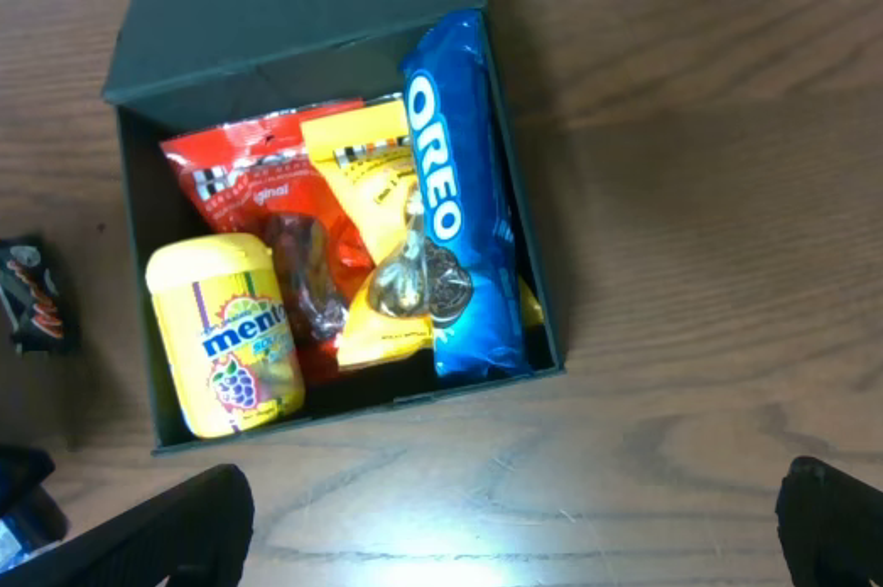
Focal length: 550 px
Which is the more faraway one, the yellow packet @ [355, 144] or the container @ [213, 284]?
The yellow packet

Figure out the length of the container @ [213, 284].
8.9 centimetres

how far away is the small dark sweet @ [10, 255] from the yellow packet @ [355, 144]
23.0 centimetres

